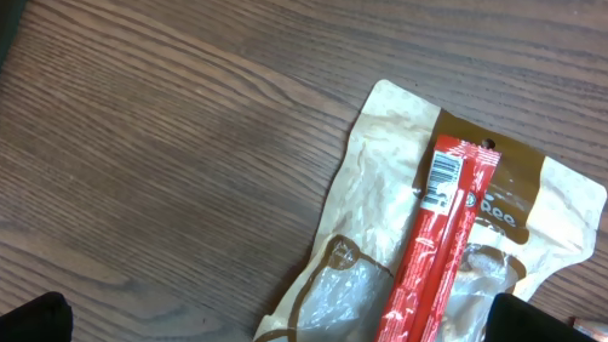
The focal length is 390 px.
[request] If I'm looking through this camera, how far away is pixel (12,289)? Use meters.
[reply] Approximately 0.249 m.
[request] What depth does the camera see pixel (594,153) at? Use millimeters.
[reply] Approximately 258 mm.
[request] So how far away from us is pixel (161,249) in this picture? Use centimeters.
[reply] Approximately 25.1 cm.
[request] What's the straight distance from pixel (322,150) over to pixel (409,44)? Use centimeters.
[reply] Approximately 8.8 cm.
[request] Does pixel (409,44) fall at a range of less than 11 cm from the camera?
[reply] No.
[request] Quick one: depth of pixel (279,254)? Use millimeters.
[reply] Approximately 252 mm.
